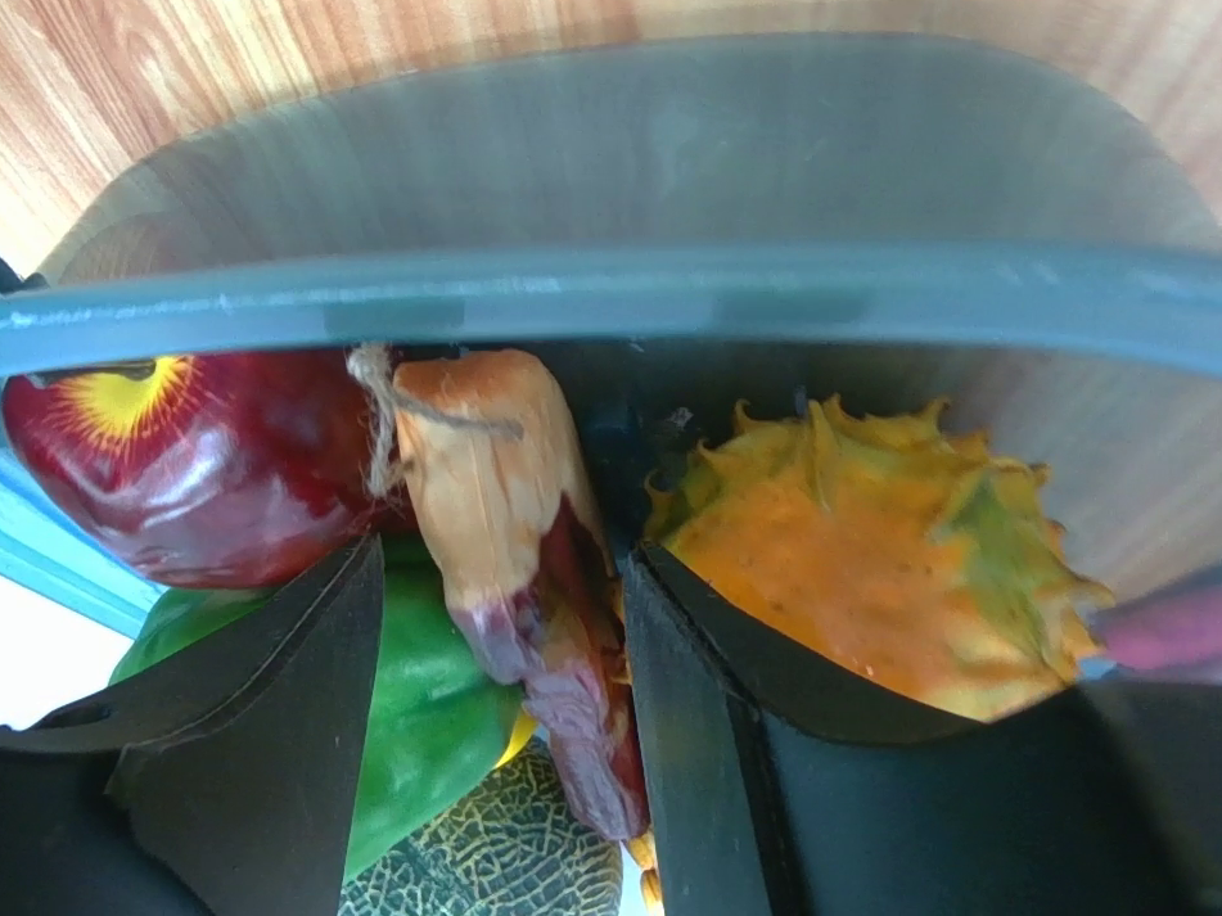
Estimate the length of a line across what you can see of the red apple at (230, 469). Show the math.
Physical span ≈ 5.7 cm
Opposite edges: (47, 493), (371, 452)
Apparent span = √((371 - 47)² + (493 - 452)²) = 327 px
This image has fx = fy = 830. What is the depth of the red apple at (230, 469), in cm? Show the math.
Depth = focal length · physical span / apparent span = 830 · 5.7 / 327 = 14.5 cm
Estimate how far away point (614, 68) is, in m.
0.138
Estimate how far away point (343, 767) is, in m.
0.110
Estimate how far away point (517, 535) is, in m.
0.133
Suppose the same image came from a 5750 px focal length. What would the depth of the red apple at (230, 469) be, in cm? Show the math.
Depth = focal length · physical span / apparent span = 5750 · 5.7 / 327 = 100.2 cm
